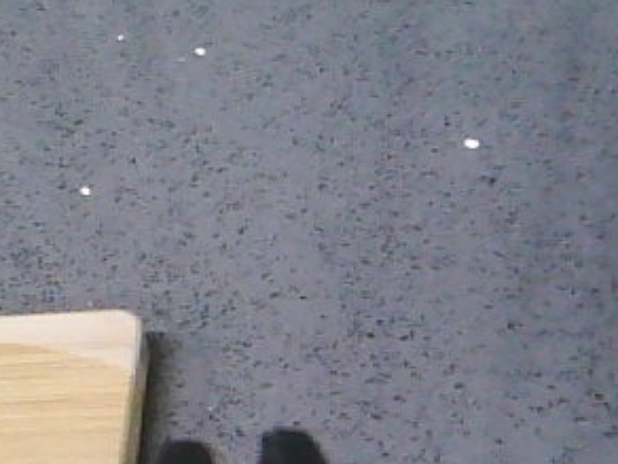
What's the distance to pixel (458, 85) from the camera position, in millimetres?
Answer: About 438 mm from the camera.
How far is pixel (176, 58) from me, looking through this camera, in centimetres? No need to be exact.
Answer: 47 cm or so.
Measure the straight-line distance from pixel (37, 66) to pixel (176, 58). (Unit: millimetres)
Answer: It comes to 66 mm.
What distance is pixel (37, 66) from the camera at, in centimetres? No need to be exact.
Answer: I'd estimate 47 cm.
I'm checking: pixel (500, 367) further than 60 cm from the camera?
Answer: No.
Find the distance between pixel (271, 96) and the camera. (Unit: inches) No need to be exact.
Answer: Roughly 17 in.
